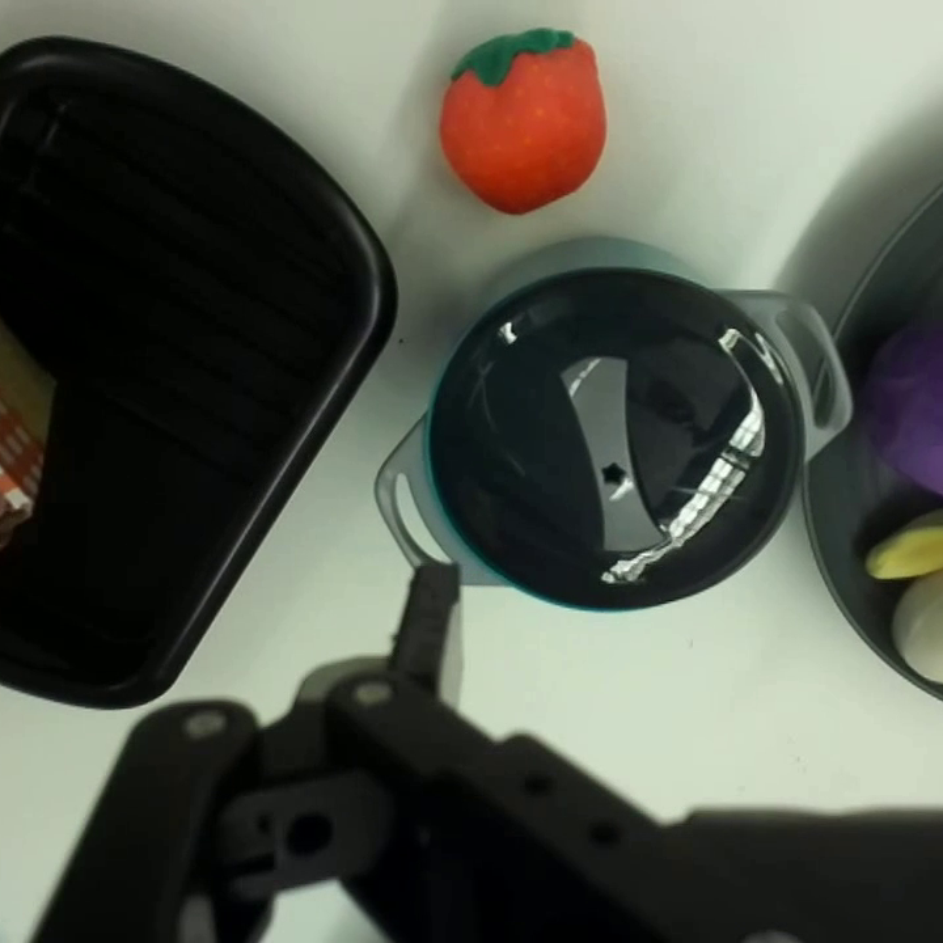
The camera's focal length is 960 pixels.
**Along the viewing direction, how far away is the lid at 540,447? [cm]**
28.8 centimetres, roughly.

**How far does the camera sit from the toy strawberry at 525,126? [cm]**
Looks like 29.5 centimetres.

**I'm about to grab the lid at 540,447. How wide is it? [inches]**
That'd be about 4.4 inches.

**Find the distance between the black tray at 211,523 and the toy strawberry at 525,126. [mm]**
Around 211 millimetres.

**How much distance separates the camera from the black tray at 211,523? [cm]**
Roughly 40.0 centimetres from the viewpoint.

